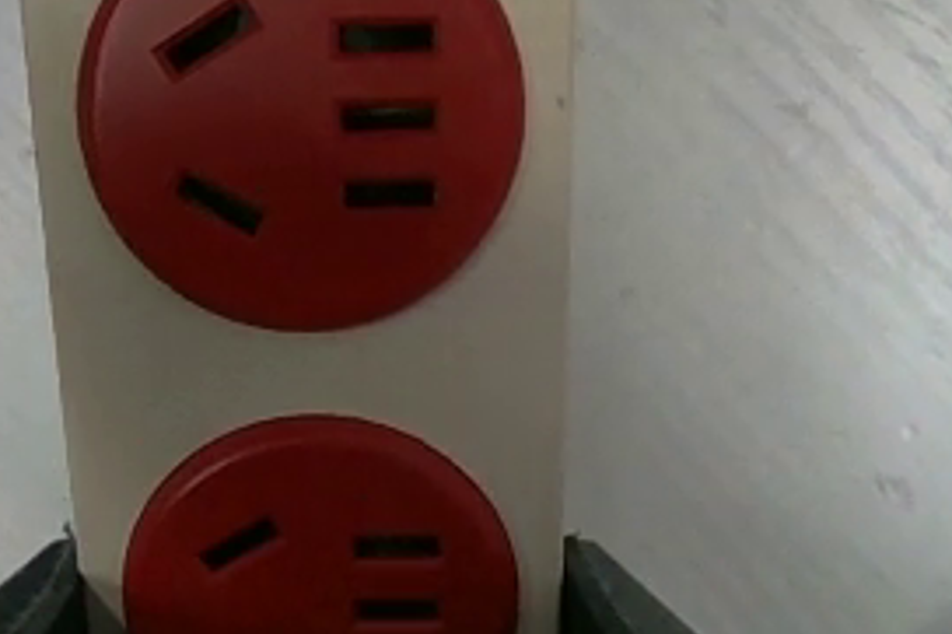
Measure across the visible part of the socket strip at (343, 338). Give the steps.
Real size: about 4.4 cm
Opposite edges: (57, 338), (561, 338)
Apparent size = 561 - 57 = 504 px
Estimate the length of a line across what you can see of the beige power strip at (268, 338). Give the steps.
Real size: about 4.4 cm
Opposite edges: (57, 338), (561, 338)
Apparent size = 561 - 57 = 504 px
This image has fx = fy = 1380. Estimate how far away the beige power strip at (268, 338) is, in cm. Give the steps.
Distance from the camera = focal length * real size / apparent size = 1380 * 4.4 / 504 = 12.0 cm
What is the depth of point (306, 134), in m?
0.111
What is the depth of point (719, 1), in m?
0.172
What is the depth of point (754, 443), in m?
0.179
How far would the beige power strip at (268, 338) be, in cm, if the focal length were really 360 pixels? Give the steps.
Distance from the camera = focal length * real size / apparent size = 360 * 4.4 / 504 = 3.1 cm
